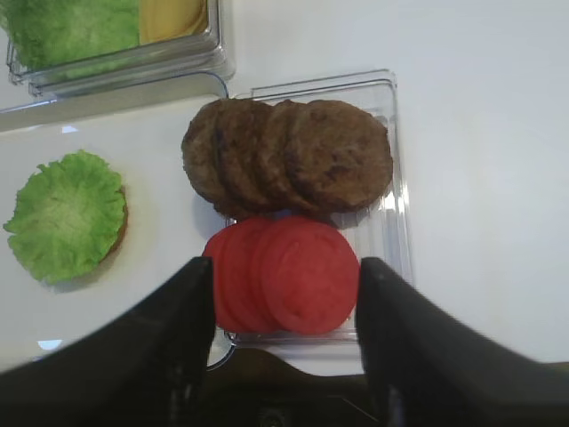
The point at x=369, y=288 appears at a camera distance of 4 inches.
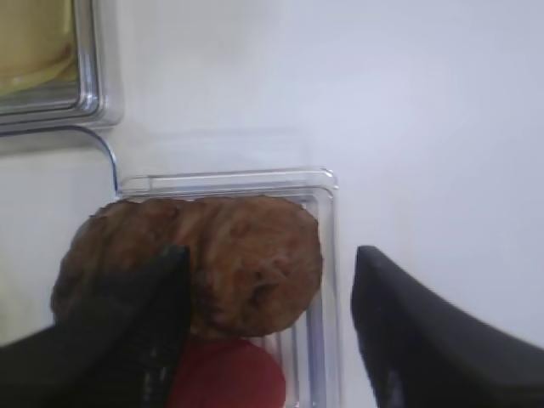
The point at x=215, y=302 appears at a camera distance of 9 inches.
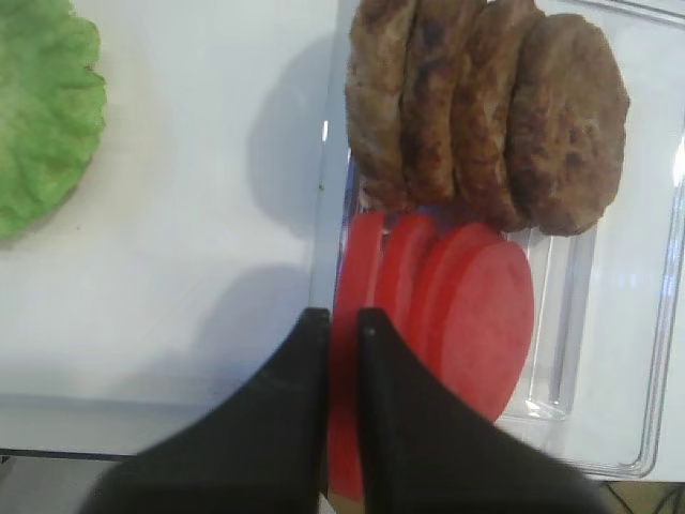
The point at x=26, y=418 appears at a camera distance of 9 inches.
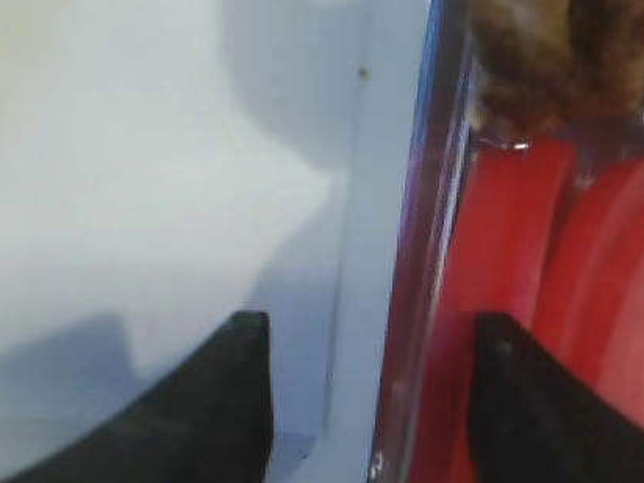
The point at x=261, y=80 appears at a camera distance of 7 inches.
